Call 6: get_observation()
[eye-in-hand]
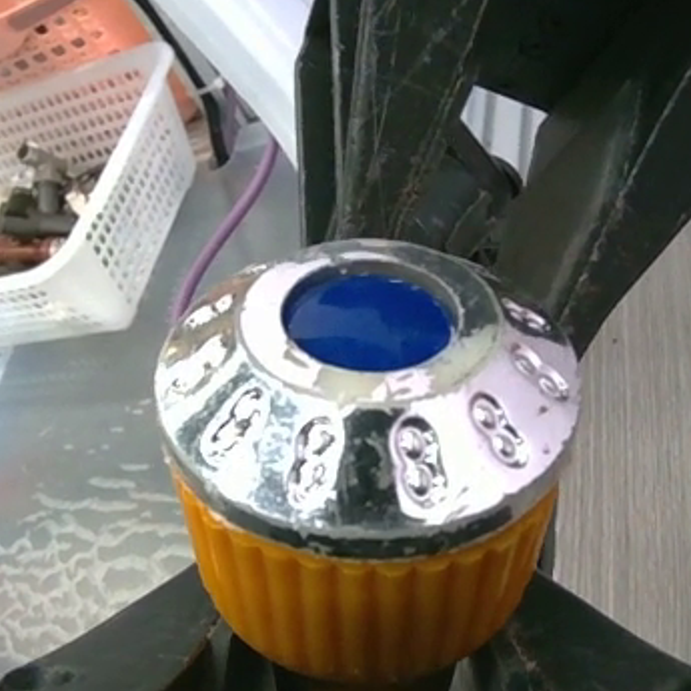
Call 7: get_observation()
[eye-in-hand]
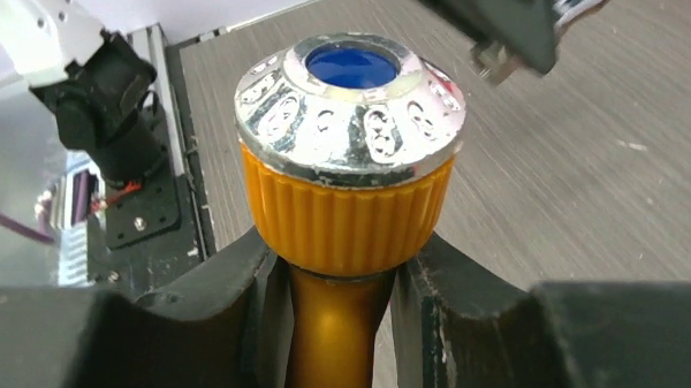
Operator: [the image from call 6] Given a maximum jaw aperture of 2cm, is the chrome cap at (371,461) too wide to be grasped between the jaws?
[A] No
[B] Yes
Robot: B
